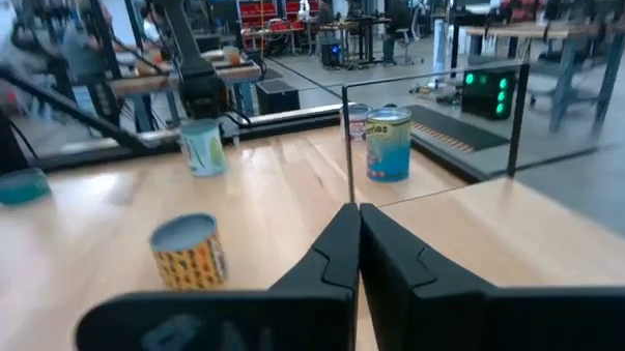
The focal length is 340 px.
Check the distance from my fingertips to the blue-labelled can @ (388, 119). Use m.
=> 0.381 m
